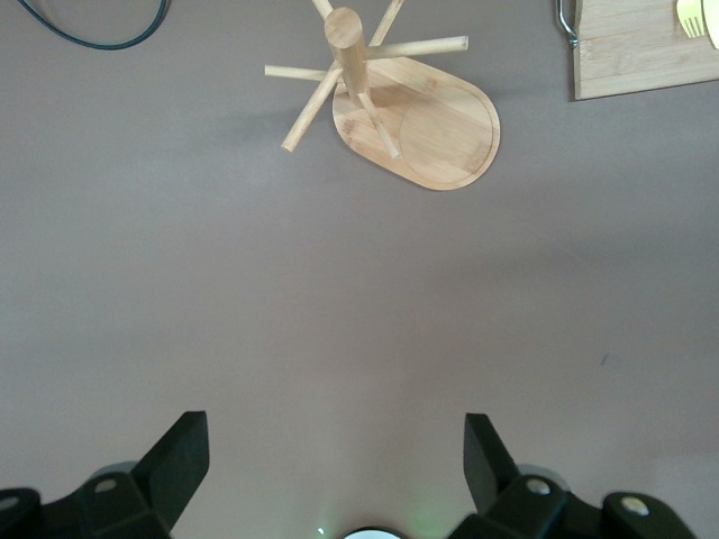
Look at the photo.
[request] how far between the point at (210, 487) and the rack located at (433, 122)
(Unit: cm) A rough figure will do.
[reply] Around 65 centimetres.
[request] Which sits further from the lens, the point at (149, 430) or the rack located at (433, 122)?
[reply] The point at (149, 430).
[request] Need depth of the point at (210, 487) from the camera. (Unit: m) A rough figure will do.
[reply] Around 0.70 metres.
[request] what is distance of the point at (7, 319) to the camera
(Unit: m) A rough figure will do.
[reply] Around 0.65 metres.
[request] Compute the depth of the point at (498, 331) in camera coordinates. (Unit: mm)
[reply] Around 623 millimetres.
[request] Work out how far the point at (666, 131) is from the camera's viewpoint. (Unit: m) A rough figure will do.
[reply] Around 0.55 metres.
